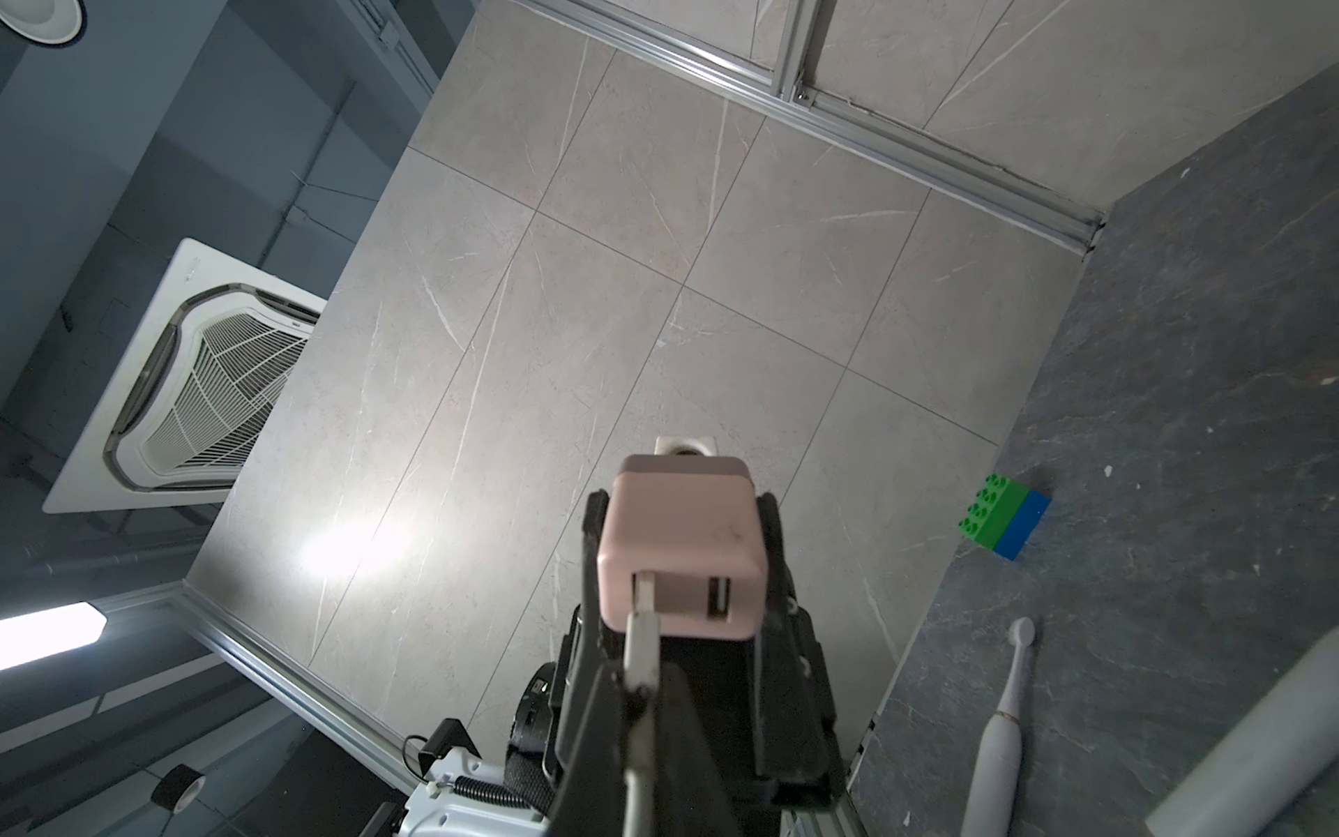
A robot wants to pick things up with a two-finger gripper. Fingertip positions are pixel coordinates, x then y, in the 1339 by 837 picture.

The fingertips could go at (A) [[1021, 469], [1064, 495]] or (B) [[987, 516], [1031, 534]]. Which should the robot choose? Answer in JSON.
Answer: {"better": "B", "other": "slips"}

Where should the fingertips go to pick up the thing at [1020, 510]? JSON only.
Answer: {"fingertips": [[987, 555], [1031, 482]]}

